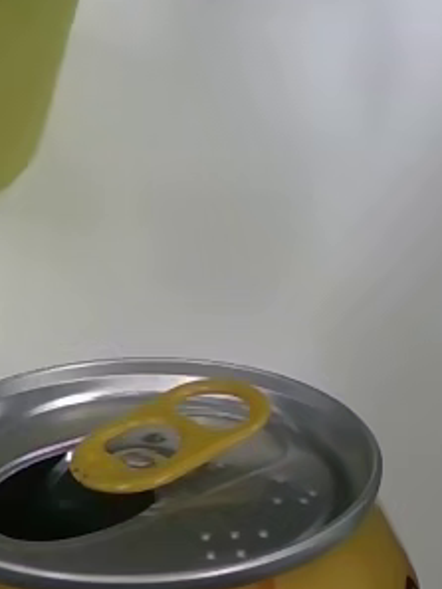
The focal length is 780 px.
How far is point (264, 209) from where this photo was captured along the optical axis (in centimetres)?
57.2

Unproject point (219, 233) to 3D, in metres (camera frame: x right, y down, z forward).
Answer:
(-0.002, -0.041, 0.556)

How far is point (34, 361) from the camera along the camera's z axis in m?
0.49

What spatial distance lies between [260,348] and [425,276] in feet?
0.46

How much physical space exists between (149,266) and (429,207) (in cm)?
22.0

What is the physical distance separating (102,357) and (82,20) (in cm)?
25.3

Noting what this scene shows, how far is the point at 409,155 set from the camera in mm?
620

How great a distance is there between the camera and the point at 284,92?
61.1cm

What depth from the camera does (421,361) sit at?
561 mm

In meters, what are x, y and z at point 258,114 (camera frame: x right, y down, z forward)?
(0.026, -0.129, 0.598)

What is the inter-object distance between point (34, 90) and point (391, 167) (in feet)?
0.95

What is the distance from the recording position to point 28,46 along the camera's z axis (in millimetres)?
372

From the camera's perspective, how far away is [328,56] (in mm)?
632

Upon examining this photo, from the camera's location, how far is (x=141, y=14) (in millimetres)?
603

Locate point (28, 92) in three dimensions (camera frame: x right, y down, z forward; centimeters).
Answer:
(-10.2, -10.5, 42.2)

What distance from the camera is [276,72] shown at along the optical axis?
2.018 feet

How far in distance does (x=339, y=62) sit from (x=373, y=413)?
10.77 inches
